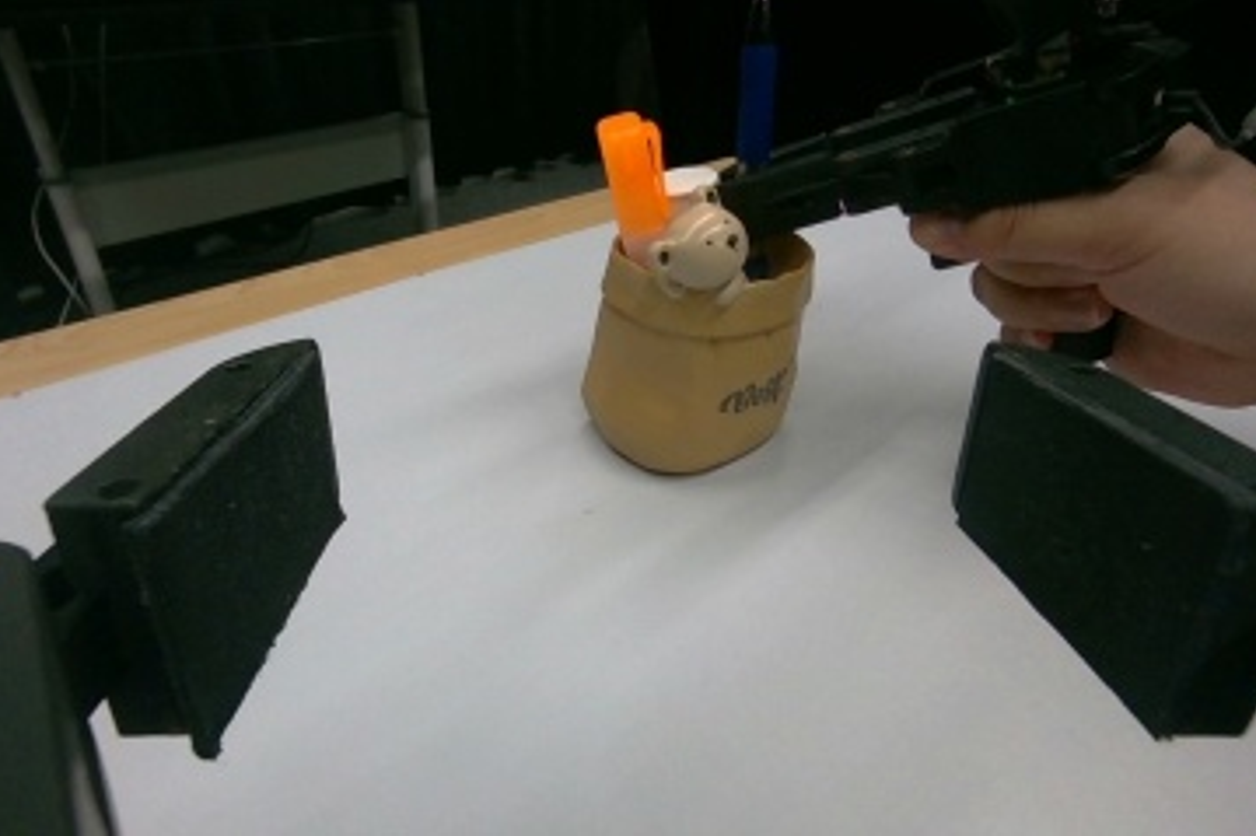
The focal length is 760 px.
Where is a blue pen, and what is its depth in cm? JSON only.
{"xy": [746, 141], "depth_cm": 27.4}
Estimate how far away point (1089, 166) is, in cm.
22.3
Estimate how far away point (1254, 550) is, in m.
0.065
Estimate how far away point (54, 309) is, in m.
1.571
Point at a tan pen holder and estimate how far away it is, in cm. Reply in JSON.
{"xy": [690, 369], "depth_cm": 26.7}
